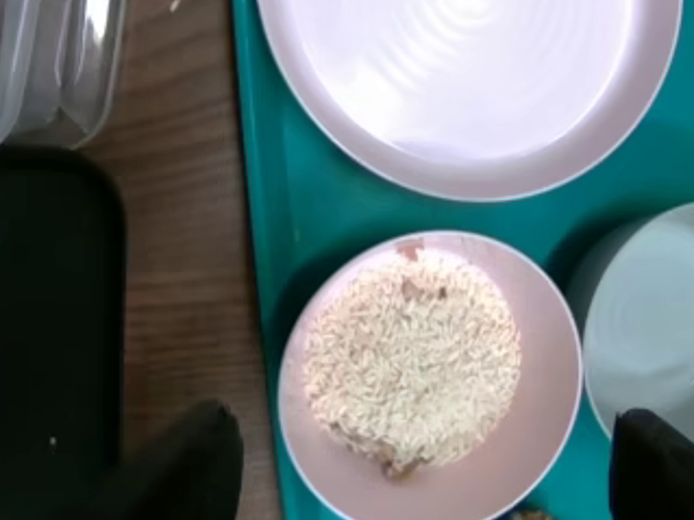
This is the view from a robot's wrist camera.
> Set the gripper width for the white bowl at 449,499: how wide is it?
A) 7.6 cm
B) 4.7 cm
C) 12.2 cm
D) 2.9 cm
C
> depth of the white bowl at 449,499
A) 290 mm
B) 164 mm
A
